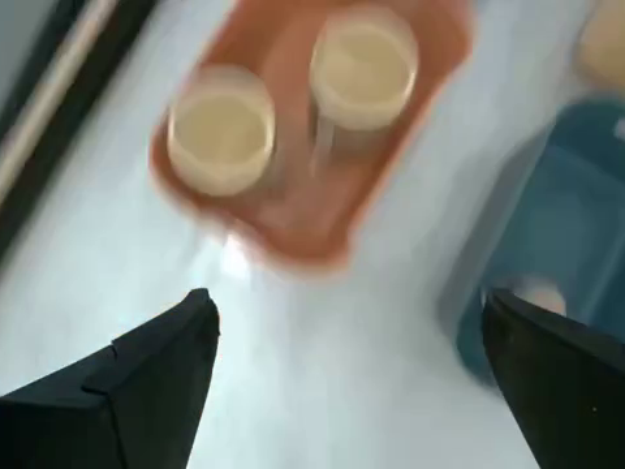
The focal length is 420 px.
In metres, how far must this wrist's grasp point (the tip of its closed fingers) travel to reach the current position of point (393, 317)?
0.244

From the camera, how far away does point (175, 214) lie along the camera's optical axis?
33.8 centimetres

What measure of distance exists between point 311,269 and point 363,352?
0.116 m

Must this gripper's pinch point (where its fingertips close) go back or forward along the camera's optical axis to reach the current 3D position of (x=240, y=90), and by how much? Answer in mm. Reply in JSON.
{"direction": "forward", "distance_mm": 114}

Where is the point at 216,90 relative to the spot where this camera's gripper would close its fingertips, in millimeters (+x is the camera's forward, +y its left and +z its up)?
(114, 60, 96)

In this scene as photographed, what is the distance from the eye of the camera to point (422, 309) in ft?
1.124

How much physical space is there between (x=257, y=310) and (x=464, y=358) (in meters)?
0.159

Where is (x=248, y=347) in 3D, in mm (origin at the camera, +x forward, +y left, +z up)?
(338, 52, -91)

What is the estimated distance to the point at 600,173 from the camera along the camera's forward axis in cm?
33.7

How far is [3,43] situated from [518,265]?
0.455 meters

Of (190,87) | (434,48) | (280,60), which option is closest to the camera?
(190,87)

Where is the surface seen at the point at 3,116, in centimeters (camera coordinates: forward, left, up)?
(33.5, 24.9, 9.5)

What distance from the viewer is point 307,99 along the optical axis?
338mm

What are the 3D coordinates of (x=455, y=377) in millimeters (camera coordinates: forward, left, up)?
(343, -116, -117)

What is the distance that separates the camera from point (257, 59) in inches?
13.10

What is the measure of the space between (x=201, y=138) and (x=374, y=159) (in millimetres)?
147

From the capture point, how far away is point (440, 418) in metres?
0.342

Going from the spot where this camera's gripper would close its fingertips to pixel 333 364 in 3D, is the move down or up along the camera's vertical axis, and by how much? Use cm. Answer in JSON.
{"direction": "down", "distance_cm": 8.5}

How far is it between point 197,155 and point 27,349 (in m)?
0.239

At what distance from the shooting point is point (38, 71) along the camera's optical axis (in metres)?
0.333

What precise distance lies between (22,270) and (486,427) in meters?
0.397

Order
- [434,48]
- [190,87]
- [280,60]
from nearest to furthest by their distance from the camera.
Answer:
[190,87]
[434,48]
[280,60]

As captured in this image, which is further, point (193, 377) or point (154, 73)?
point (154, 73)

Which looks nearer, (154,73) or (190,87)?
(190,87)

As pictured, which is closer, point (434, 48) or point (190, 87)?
point (190, 87)

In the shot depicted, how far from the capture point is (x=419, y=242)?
1.127 feet

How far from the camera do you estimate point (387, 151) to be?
1.014 ft
